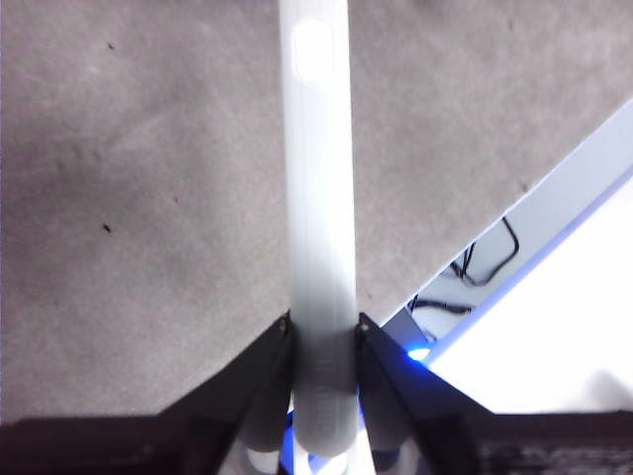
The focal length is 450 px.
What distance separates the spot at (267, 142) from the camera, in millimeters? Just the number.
313

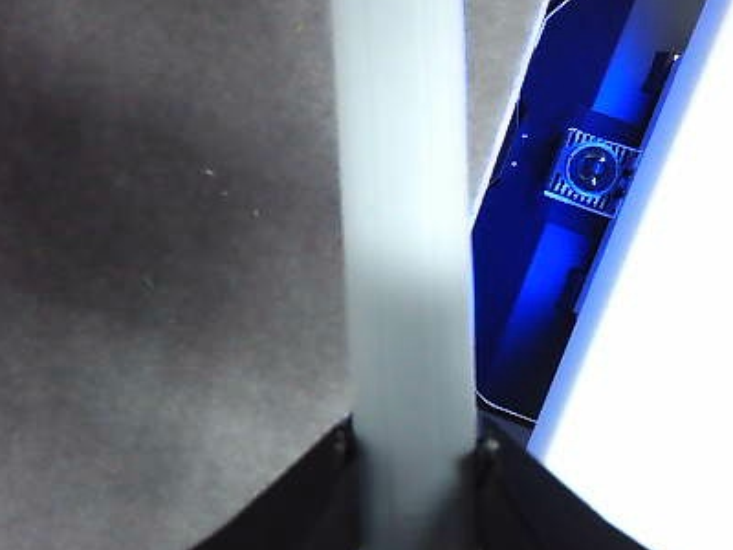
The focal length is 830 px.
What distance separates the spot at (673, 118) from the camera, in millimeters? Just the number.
219

